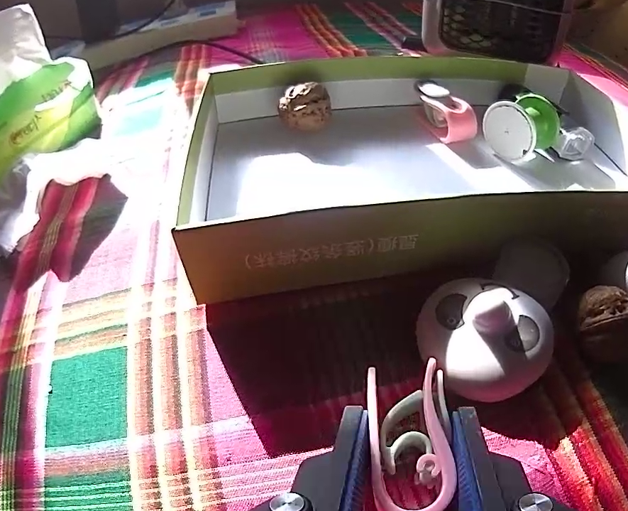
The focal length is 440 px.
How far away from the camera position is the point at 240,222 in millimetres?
133

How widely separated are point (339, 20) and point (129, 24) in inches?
9.41

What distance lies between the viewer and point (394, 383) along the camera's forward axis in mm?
133

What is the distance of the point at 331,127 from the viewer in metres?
0.24

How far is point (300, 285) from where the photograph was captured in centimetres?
15.6

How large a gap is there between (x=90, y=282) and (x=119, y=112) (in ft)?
0.56

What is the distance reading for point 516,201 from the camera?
0.14 metres

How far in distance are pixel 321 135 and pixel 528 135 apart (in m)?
0.11

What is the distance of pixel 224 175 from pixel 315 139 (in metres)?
0.05

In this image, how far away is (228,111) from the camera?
0.25m

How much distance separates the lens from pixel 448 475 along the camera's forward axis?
0.09 metres

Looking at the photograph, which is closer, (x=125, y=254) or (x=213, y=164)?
(x=125, y=254)

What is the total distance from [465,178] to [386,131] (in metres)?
0.06

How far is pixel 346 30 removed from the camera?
404 millimetres

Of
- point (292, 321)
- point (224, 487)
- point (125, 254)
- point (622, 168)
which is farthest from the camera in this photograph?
point (622, 168)

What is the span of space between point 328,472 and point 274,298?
0.265 feet

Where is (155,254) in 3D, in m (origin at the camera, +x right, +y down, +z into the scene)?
(-0.069, -0.002, 0.181)

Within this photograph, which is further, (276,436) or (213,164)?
(213,164)

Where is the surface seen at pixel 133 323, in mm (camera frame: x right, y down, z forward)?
(-70, 23, 156)

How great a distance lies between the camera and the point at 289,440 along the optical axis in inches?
4.79

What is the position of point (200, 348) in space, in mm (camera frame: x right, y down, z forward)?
(-40, 31, 147)

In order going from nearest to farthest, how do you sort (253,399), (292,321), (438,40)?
1. (253,399)
2. (292,321)
3. (438,40)

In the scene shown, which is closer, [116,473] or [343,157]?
[116,473]
